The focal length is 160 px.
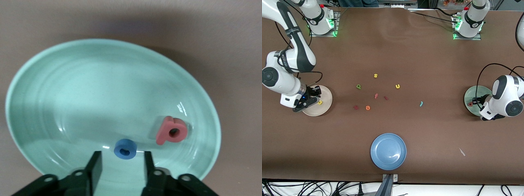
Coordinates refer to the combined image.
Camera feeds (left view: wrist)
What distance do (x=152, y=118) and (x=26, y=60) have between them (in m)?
0.132

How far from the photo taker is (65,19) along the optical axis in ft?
0.413

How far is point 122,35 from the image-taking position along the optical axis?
12.7 centimetres

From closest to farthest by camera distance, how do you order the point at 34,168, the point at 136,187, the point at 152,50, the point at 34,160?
1. the point at 152,50
2. the point at 34,160
3. the point at 136,187
4. the point at 34,168

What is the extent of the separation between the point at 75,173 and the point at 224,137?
14.9cm

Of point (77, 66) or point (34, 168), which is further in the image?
point (34, 168)

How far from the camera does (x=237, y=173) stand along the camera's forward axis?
19.0 centimetres

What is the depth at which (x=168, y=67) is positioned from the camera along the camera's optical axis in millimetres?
117

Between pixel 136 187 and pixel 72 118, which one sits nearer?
pixel 72 118

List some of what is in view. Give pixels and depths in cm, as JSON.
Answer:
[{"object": "green plate", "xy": [82, 82], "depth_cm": 14.6}]

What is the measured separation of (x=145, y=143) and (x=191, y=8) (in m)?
0.133

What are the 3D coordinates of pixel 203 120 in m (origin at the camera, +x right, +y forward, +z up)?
(0.062, 0.139, -0.018)

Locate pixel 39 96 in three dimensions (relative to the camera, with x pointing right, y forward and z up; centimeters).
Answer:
(-8.8, 15.0, 0.3)

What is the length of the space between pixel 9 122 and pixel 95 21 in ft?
0.398

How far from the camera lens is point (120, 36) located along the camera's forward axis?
0.128m

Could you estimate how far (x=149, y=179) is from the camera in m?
0.107

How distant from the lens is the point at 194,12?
114 millimetres

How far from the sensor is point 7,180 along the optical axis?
252mm
